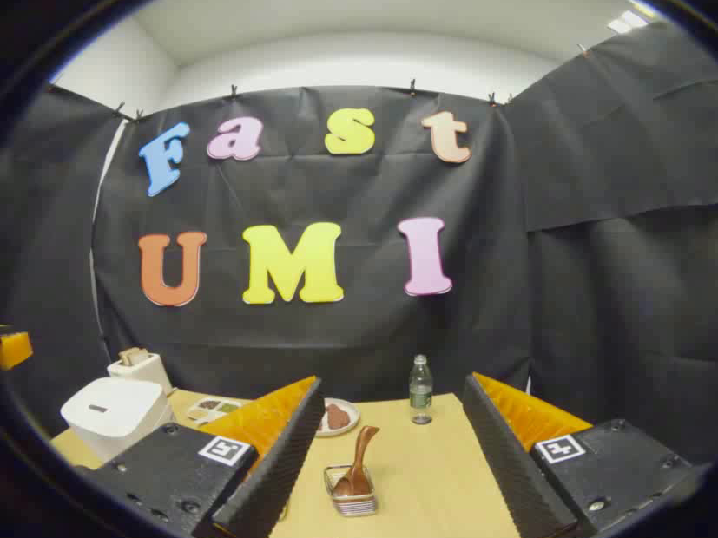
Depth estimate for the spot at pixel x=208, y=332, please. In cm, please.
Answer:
89.2
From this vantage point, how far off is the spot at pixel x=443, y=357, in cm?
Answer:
98.1
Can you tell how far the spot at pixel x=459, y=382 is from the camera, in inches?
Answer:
38.6
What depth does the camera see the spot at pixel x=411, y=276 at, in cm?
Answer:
96.3
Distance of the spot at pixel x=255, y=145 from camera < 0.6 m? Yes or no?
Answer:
no
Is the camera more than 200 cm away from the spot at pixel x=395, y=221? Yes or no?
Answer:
no
